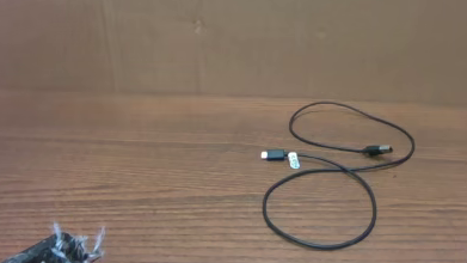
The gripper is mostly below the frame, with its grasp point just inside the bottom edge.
left or right for the connector at x=372, y=151
Answer:
right
Tell me how much farther the gripper must advance to line up with the connector at x=372, y=151. In millimetres, please. No need to be exact. Don't use digits.
Answer:
three hundred thirty-eight millimetres
